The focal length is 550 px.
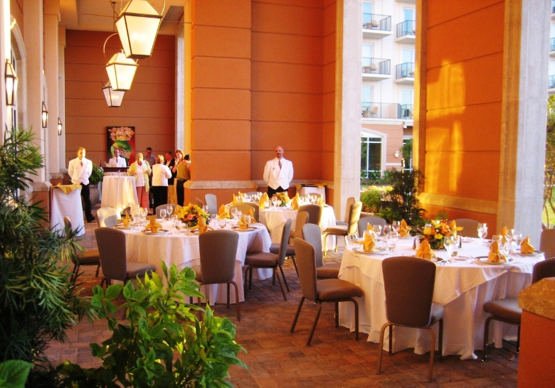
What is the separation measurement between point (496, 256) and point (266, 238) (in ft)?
9.35

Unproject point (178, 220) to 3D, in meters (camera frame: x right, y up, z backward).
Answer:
(-1.16, -0.31, -6.40)

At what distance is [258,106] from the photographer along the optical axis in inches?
442

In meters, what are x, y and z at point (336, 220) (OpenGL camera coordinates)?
(1.07, -0.49, -10.00)

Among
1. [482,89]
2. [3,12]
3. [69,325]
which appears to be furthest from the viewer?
[482,89]

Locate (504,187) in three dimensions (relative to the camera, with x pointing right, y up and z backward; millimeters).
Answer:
(2990, 80, -7211)

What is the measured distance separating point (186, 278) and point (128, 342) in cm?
33

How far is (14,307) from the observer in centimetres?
169

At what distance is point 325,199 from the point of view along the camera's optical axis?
1142 centimetres

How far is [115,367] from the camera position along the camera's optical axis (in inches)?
80.4

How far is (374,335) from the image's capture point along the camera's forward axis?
15.5ft

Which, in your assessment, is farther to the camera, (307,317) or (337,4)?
(337,4)

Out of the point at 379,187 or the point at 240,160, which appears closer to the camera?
the point at 240,160

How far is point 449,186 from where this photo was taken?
8586 millimetres

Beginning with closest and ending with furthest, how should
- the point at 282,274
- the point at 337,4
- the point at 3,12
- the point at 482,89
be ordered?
1. the point at 3,12
2. the point at 282,274
3. the point at 482,89
4. the point at 337,4

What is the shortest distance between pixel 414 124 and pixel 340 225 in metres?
2.13

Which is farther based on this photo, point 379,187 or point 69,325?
point 379,187

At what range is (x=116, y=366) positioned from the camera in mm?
2045

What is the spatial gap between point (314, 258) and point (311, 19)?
320 inches

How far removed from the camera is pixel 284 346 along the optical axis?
15.4 ft

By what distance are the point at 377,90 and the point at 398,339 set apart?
29.2 meters

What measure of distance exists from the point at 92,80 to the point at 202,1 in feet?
31.0

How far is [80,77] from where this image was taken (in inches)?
726
